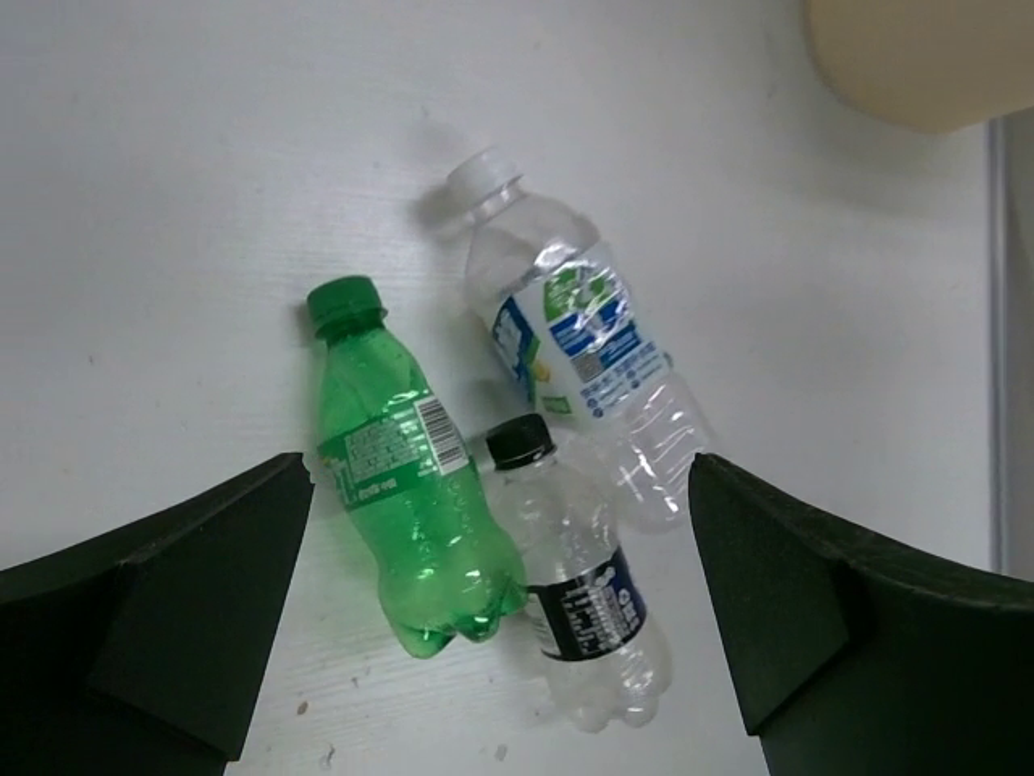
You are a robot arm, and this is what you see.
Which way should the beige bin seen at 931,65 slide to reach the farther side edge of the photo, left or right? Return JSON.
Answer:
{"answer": "left"}
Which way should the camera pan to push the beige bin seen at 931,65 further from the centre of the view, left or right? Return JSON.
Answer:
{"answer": "left"}
